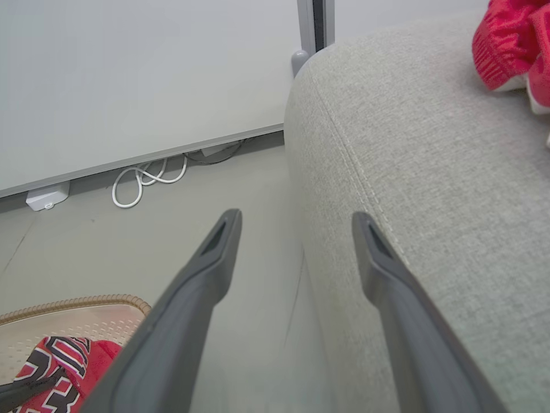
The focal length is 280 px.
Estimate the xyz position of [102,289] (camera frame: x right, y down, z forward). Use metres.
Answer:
(-0.335, 0.162, 0.566)

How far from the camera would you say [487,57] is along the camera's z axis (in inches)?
5.96

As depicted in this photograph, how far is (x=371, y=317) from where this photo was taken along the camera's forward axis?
138 mm

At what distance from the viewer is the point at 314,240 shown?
22.2 cm

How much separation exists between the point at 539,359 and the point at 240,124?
26.98 inches

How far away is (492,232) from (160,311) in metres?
0.131

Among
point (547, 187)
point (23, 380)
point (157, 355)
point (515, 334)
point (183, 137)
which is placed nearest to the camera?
point (157, 355)

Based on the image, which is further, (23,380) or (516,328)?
(23,380)

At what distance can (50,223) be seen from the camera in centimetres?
72.5

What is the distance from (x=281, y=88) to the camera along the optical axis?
2.119 ft

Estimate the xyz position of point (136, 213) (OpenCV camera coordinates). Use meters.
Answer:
(-0.333, 0.016, 0.697)

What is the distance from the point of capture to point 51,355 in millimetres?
351

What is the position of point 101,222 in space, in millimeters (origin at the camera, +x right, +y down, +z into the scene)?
(-414, 38, 696)

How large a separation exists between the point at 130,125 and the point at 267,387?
60.4cm

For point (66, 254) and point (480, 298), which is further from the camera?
point (66, 254)

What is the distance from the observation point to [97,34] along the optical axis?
521 mm

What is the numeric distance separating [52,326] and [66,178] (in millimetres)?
470

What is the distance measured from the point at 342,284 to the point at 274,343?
32.2cm

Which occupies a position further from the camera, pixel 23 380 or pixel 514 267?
pixel 23 380

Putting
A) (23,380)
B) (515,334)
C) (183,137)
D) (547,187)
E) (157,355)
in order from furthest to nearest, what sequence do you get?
(183,137) > (23,380) > (547,187) > (515,334) > (157,355)

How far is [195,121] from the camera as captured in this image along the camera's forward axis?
0.674 m

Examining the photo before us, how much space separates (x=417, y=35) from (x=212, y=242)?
0.289 metres

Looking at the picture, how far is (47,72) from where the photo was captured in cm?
55.3
